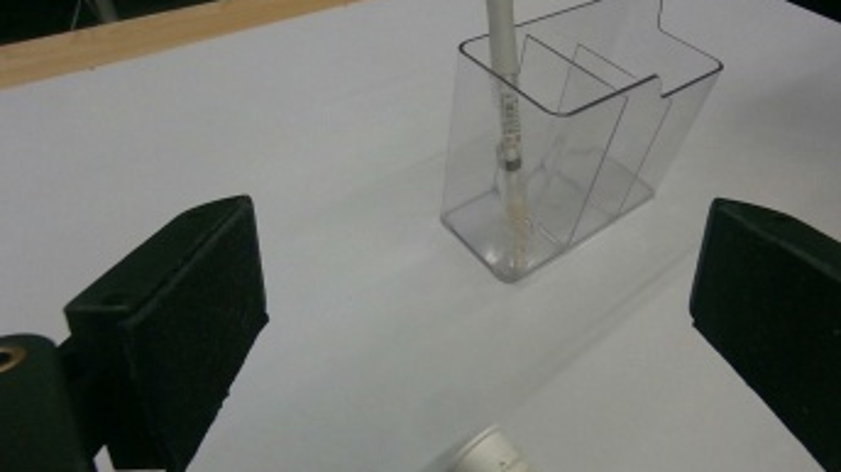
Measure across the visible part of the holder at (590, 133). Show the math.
True span ≈ 14.4 cm
Opposite edges: (445, 189), (683, 43)
Span in pixels = √((683 − 445)² + (189 − 43)²) = 279 px
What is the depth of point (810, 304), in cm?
7.3
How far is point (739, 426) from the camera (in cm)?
22.8
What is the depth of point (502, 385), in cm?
23.3
